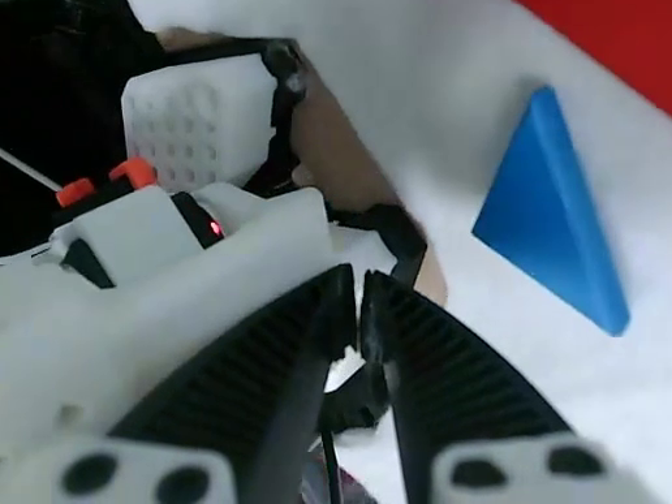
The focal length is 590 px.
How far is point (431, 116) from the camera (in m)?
0.128
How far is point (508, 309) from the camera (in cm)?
13.7
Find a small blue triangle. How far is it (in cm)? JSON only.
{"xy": [550, 210], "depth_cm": 10.9}
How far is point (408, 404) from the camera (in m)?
0.088
